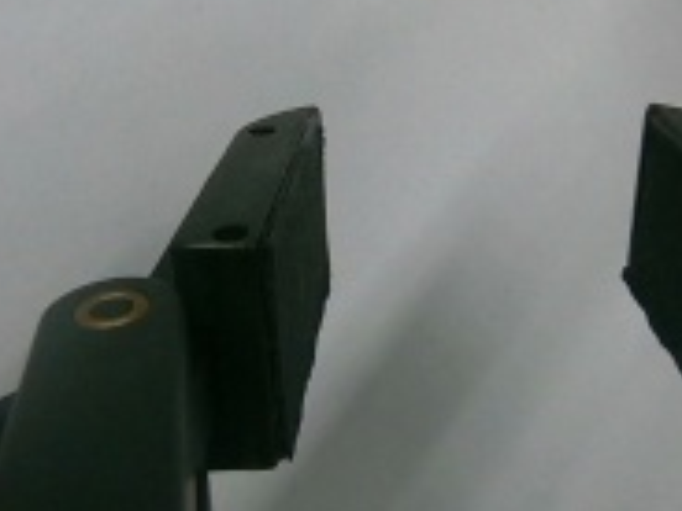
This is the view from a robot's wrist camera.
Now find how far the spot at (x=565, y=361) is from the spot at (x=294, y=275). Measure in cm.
6.8 centimetres
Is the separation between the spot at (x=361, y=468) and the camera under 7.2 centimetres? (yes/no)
No
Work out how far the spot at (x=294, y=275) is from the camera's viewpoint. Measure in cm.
8.8 centimetres
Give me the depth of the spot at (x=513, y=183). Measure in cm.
14.9 centimetres
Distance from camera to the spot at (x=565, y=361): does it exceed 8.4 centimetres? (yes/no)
Yes
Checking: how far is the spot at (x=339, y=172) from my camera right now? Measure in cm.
14.8 centimetres
